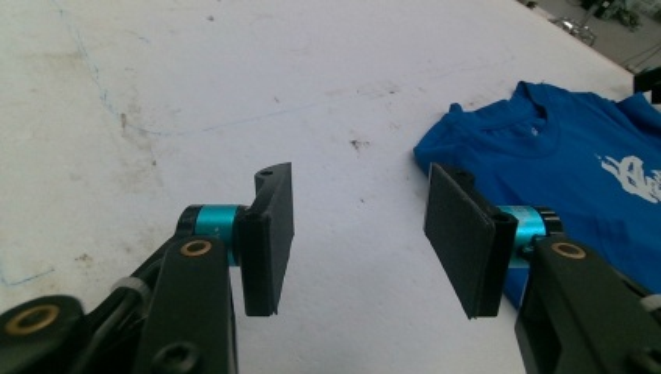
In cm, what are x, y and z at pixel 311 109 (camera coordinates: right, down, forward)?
(-1.3, -5.1, 22.2)

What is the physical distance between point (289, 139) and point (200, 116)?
5.1 centimetres

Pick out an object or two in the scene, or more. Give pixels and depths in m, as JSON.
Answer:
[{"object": "shirt", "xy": [576, 164], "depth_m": 0.268}]

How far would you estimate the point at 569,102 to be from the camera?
12.68 inches

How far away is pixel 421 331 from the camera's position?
14.7cm

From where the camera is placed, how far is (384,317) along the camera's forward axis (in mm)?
147

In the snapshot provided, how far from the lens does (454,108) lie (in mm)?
251

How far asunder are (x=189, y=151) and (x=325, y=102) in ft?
0.324

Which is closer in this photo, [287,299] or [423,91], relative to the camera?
[287,299]

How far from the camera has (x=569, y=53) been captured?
45.7 cm

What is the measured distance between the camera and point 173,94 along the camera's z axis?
0.195 metres

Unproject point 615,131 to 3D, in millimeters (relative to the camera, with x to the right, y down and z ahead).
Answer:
(268, -52, 317)

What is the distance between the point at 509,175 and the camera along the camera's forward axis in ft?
0.759

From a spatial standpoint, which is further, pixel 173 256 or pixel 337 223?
pixel 337 223

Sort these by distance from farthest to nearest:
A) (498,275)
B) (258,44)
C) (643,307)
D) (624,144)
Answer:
(624,144), (258,44), (498,275), (643,307)

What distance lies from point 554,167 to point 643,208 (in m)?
0.076

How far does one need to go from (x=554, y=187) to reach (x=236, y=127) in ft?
0.723

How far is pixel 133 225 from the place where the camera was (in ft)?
0.461
